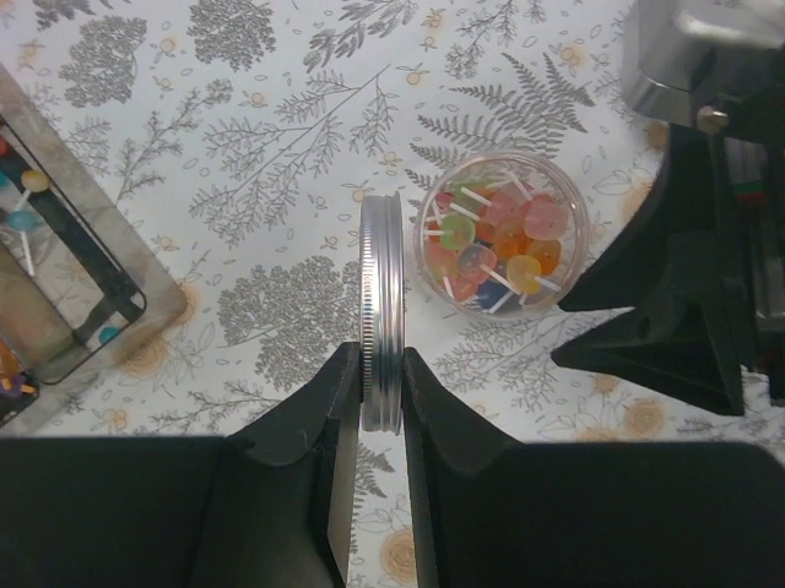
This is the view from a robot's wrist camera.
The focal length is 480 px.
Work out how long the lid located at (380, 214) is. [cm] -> Approx. 7.0 cm.
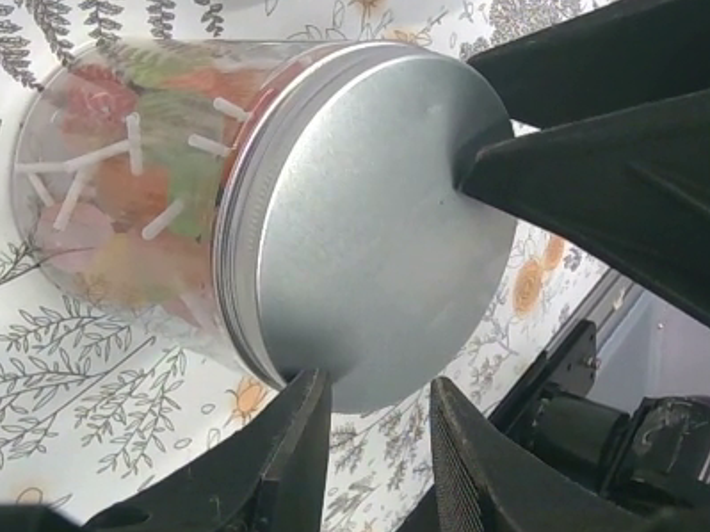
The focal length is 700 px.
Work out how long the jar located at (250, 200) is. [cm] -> Approx. 13.4 cm.
